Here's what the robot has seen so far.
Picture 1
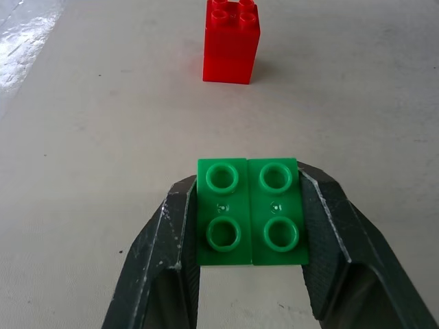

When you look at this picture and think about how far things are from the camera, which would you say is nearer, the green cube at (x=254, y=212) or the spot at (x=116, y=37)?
The green cube at (x=254, y=212) is the nearer one.
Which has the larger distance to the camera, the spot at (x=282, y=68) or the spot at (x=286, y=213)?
The more distant is the spot at (x=282, y=68).
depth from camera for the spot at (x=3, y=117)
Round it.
Around 15 cm.
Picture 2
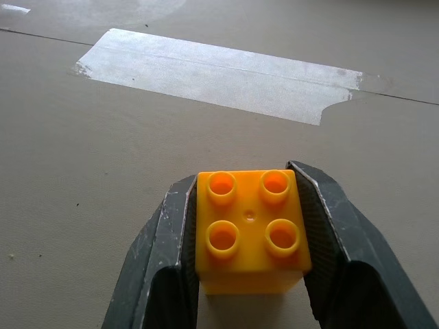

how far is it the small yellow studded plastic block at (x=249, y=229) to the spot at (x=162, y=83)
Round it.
Just about 13 cm.
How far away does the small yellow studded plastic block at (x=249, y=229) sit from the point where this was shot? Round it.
It's about 8 cm away.
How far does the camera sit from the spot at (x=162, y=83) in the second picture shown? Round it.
Estimated at 18 cm.
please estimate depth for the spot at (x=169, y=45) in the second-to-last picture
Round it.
Looks like 19 cm.
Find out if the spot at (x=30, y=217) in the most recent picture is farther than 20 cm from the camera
no
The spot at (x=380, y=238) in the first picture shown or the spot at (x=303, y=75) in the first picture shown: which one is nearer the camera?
The nearer one is the spot at (x=380, y=238) in the first picture shown.
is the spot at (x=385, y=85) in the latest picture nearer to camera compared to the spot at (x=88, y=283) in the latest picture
no
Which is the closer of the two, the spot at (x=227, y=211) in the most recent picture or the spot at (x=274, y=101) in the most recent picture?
The spot at (x=227, y=211) in the most recent picture is in front.
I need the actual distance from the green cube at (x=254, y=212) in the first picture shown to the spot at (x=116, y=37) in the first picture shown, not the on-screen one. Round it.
Around 18 cm, point to point.
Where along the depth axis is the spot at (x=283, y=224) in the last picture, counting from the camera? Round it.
Maybe 8 cm.
